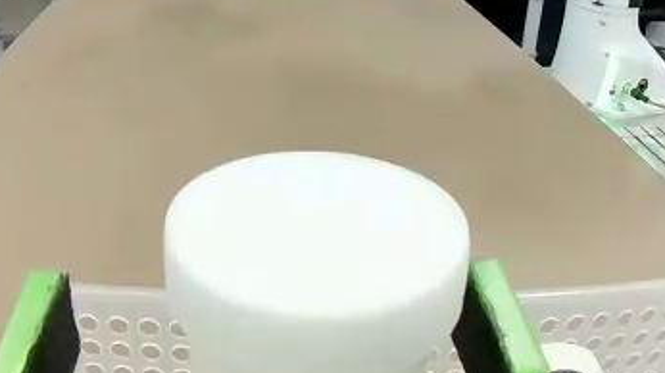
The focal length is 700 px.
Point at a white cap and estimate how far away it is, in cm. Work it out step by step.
Location: (316, 268)
Endpoints: (166, 268), (467, 268)
Size in the image = 467 - 166 = 301 px
Physical size: about 4.9 cm
Depth = focal length * physical size / size in the image = 700 * 4.9 / 301 = 11.4 cm
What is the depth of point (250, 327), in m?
0.098
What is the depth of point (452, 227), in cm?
11.5
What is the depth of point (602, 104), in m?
0.909
